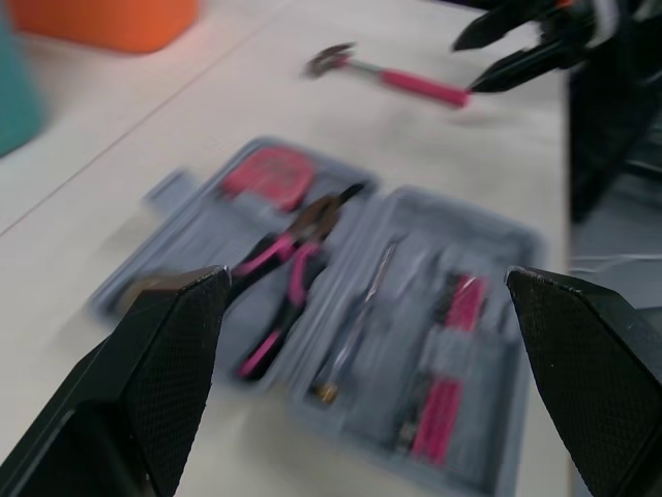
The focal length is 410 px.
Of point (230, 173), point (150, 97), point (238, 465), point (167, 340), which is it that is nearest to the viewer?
point (167, 340)

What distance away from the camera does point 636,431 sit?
0.197 feet

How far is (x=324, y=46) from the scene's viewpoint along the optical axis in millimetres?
515

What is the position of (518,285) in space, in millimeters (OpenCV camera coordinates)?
(45, 9, 98)

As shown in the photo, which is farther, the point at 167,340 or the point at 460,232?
the point at 460,232

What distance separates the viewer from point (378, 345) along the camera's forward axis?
24.5cm

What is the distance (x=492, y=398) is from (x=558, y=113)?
354mm

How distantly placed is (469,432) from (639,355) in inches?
6.99

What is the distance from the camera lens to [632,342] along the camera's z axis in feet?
0.207

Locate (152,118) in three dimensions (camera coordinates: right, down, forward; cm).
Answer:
(-17.3, -12.4, 39.4)

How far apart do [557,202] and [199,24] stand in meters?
0.486

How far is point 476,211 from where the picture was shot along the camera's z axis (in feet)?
1.042

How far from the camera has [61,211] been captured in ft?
1.007

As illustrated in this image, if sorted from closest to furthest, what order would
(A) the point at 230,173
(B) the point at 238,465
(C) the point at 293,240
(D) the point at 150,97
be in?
(B) the point at 238,465 → (C) the point at 293,240 → (A) the point at 230,173 → (D) the point at 150,97

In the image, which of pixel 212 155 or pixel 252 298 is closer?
pixel 252 298

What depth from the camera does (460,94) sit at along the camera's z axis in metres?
0.439

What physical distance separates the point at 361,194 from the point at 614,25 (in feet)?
0.845

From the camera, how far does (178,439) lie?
70 mm

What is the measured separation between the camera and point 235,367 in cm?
22.7

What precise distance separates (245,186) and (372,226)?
0.331 feet

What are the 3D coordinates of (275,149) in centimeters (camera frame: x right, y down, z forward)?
(-4.6, -8.0, 33.7)

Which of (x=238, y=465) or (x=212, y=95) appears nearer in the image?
(x=238, y=465)

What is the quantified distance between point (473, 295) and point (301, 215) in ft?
0.430
